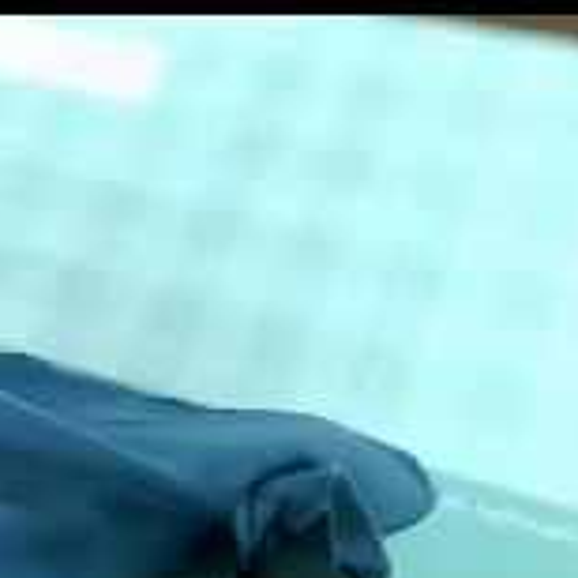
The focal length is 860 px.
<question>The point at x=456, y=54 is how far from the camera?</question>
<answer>68.9 cm</answer>
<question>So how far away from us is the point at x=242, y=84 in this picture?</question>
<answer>70.0 cm</answer>
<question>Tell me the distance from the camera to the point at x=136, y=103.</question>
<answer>70.3 cm</answer>
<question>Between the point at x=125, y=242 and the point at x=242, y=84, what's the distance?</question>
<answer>15.9 cm</answer>
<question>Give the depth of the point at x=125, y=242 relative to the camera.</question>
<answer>65.2 cm</answer>
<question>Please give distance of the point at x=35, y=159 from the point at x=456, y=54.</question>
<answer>33.8 cm</answer>
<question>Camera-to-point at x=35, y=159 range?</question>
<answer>69.2 cm</answer>
